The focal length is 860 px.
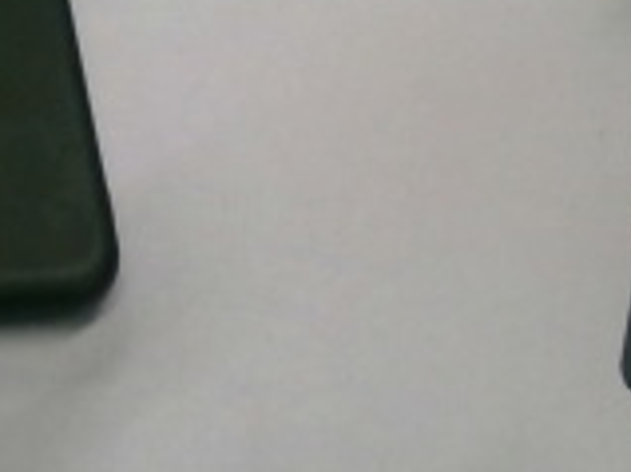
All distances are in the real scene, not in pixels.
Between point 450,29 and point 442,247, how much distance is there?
0.08 meters

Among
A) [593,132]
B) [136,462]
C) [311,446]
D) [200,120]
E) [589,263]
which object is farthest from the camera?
[593,132]

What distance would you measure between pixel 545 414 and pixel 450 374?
0.03 metres

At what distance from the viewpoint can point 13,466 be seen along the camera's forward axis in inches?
5.67

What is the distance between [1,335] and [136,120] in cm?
6.2

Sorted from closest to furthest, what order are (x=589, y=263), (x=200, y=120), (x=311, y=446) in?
(x=311, y=446)
(x=200, y=120)
(x=589, y=263)

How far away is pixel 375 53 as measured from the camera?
9.70 inches

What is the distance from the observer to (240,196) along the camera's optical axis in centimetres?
19.8

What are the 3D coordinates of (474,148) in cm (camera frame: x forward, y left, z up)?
(24.7, -4.3, 2.4)

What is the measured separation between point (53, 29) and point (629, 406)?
16.7 cm

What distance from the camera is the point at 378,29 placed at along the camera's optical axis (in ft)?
0.83

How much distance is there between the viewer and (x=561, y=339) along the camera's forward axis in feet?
0.75

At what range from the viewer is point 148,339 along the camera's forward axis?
0.17 meters

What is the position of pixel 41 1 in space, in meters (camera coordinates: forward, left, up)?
(0.182, 0.060, 0.051)

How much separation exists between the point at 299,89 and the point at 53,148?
0.255 feet

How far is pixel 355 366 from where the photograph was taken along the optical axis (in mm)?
191

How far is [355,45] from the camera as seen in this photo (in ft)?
0.80

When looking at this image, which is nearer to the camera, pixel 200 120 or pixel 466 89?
pixel 200 120

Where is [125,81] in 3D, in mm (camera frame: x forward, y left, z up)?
(197, 45, 36)

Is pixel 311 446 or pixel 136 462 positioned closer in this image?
pixel 136 462

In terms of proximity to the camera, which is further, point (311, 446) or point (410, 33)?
point (410, 33)

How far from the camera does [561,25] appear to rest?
11.85 inches
